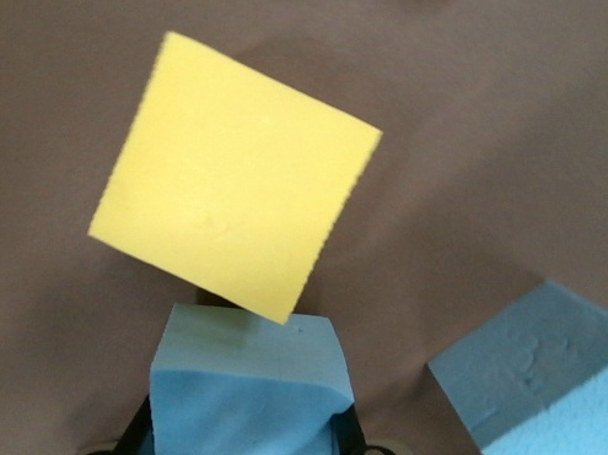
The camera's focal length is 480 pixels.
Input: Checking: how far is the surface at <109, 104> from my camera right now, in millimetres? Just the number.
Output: 180
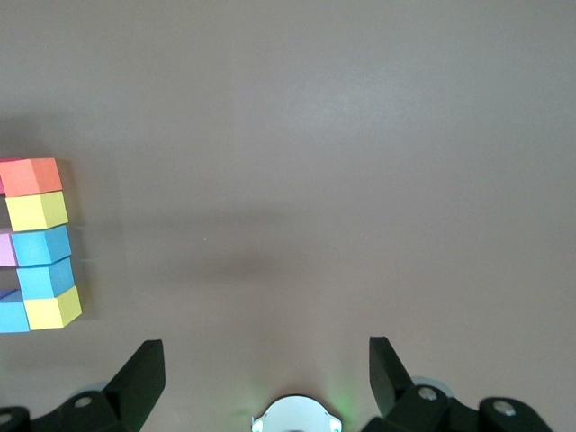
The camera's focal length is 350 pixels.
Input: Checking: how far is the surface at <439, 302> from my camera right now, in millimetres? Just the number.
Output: 682
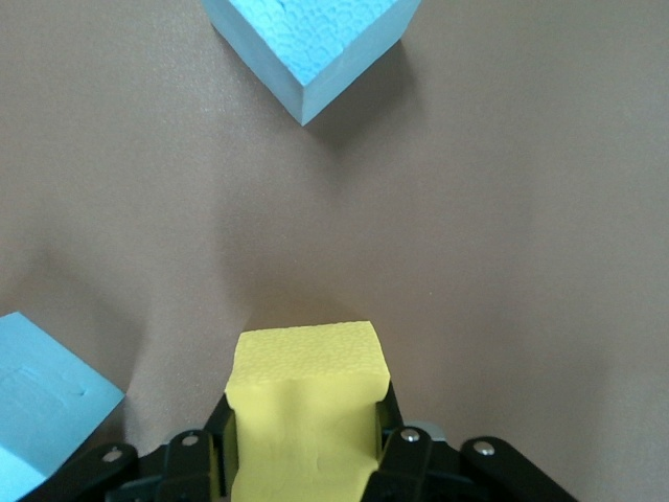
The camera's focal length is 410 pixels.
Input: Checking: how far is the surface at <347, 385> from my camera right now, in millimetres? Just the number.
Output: 131
